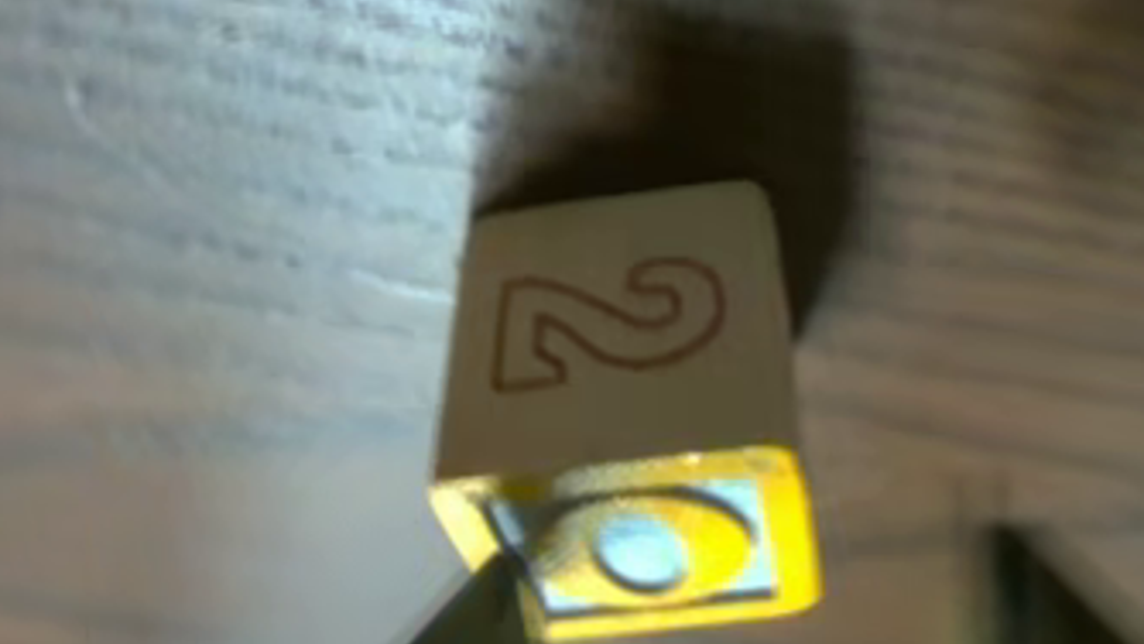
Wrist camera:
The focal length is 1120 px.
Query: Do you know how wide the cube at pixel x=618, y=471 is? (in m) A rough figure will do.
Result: Around 0.03 m
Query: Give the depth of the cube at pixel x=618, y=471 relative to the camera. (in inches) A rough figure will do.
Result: Around 3 in
